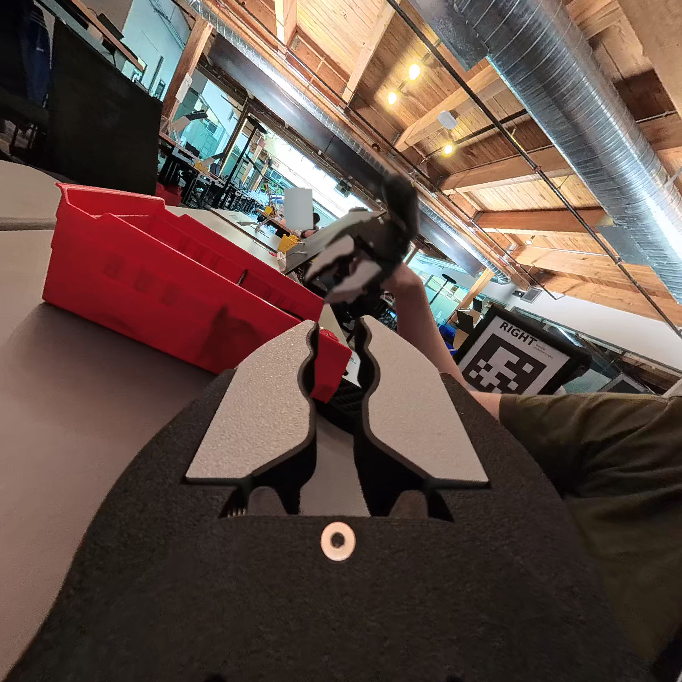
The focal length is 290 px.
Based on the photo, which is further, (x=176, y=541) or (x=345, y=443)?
(x=345, y=443)

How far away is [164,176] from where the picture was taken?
4226mm

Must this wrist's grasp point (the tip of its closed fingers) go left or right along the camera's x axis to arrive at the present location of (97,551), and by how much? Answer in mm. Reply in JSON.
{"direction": "left", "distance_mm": 42}

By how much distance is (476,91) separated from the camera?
303.9cm

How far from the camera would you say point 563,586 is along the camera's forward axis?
0.048 meters

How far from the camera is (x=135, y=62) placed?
208.0cm

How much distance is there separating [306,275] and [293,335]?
0.304 metres

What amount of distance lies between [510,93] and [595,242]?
9.087ft

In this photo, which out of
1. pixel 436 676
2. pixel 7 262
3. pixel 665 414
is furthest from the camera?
pixel 665 414

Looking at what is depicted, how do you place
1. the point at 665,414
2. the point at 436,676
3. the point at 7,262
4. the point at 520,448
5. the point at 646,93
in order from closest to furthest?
the point at 436,676 < the point at 520,448 < the point at 7,262 < the point at 665,414 < the point at 646,93

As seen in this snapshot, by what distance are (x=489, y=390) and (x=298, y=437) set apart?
819 mm

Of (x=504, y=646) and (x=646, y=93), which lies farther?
(x=646, y=93)

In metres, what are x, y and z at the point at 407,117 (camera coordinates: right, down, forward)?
(1.167, -3.902, 4.986)

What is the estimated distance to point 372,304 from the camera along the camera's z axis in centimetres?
176.3

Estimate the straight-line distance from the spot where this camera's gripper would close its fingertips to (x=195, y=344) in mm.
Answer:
204

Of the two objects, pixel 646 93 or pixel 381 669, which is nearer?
pixel 381 669

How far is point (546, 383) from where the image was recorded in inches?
27.05

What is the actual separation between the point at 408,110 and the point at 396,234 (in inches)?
229.35

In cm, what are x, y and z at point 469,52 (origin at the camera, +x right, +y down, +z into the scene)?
(92.6, -207.8, 205.7)

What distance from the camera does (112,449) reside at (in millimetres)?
180

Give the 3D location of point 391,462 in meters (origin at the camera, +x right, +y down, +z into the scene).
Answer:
(0.012, 0.028, 0.067)

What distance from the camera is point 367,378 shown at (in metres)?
0.098

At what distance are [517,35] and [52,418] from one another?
2.863m

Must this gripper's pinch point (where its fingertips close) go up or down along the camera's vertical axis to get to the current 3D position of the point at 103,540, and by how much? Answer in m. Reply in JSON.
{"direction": "down", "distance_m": 0.045}

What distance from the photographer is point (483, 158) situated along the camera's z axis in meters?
4.681

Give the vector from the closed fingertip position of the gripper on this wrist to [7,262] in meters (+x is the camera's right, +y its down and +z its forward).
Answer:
(-0.310, -0.064, 0.123)

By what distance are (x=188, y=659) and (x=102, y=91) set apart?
1.516 m
